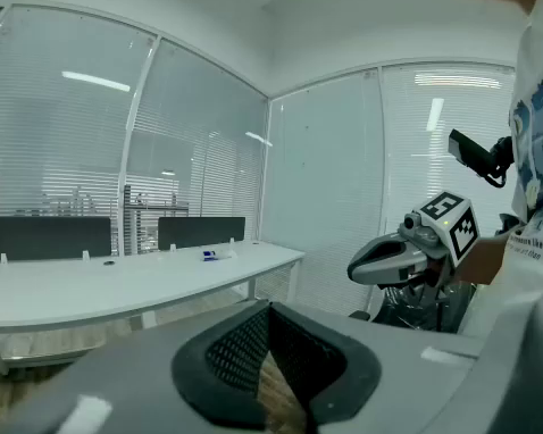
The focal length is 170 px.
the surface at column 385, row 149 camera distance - 1.08 metres
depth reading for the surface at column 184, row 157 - 1.17 metres
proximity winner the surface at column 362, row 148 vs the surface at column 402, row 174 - the surface at column 402, row 174
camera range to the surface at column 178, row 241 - 1.16 metres
